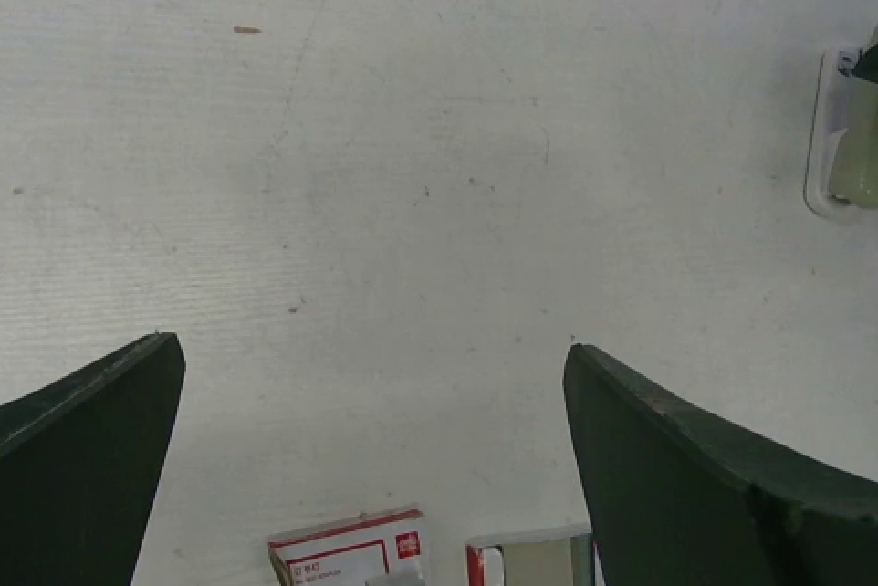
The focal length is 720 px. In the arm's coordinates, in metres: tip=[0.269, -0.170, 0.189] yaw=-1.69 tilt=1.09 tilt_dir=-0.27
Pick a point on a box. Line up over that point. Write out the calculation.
Box: at (351, 572)
Spot straight below the gripper: (278, 382)
Offset right in the picture ≈ 0.033 m
Offset up in the picture ≈ -0.079 m
Picture right, in the arm's axes = (cos(yaw), sin(yaw)) = (cos(-1.69), sin(-1.69)) = (-0.119, -0.993)
Picture up, in the arm's axes = (-sin(yaw), cos(yaw)) = (0.993, -0.119)
Move = offset right · picture right + offset up · picture up = 0.033 · (-0.119, -0.993) + (-0.079) · (0.993, -0.119) = (-0.082, -0.023) m
Target = tip + move = (0.269, -0.170) + (-0.082, -0.023) = (0.187, -0.193) m
Distance to move = √((-0.082)² + (-0.023)²) = 0.085 m
Lined up already (within 0.02 m)? 0.085 ≥ 0.02, so no
